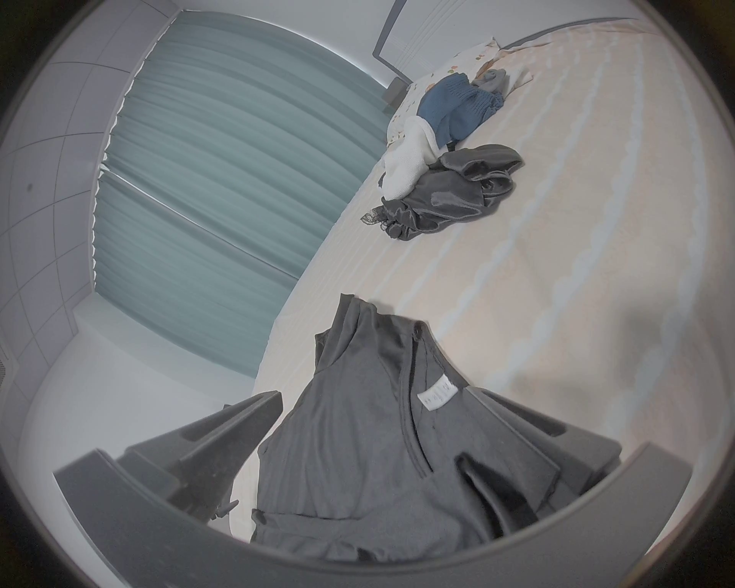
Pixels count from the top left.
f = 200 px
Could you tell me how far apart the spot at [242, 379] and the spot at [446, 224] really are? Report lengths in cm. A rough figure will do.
~286 cm.
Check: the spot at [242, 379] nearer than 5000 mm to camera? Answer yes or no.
Yes.
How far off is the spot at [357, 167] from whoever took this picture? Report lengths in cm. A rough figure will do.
~136 cm.
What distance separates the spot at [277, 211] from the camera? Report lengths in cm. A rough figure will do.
~142 cm.
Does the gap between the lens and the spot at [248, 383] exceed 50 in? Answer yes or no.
Yes.
